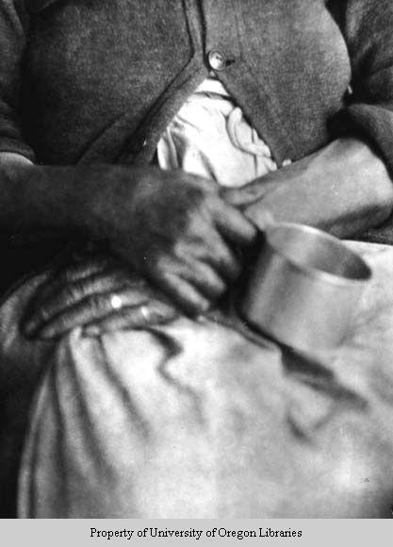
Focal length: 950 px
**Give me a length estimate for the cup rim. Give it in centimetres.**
8 cm

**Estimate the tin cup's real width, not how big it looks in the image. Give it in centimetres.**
9 cm

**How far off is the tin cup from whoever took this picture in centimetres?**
68 cm

